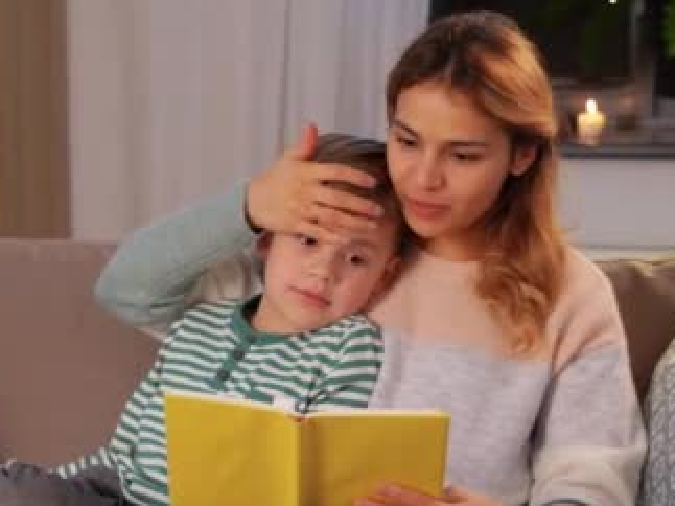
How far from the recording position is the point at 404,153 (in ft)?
6.04

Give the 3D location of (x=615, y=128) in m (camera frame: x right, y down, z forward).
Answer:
(0.62, -0.28, 3.94)

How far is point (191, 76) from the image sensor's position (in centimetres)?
392

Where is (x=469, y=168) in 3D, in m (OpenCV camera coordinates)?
(0.14, -0.09, 1.83)

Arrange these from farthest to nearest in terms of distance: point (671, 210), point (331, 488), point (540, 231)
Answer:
point (671, 210)
point (540, 231)
point (331, 488)

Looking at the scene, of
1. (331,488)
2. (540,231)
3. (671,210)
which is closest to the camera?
(331,488)

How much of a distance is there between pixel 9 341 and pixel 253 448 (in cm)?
71

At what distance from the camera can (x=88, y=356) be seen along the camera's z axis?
2.17m

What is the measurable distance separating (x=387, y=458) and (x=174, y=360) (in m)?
0.48

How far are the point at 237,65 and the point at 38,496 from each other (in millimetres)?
2140

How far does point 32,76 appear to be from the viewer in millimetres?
4024

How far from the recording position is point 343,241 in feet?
6.08

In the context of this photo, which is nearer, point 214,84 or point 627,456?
point 627,456

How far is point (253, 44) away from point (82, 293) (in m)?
1.72

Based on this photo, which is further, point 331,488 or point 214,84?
point 214,84

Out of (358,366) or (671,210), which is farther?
(671,210)

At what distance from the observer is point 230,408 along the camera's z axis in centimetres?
157

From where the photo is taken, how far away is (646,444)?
1.81 meters

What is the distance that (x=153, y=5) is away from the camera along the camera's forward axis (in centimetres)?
393

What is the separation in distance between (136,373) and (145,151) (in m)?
1.93

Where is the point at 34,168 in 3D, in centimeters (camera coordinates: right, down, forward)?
(-70, -20, 404)

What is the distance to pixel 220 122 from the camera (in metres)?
3.90

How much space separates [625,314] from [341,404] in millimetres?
387
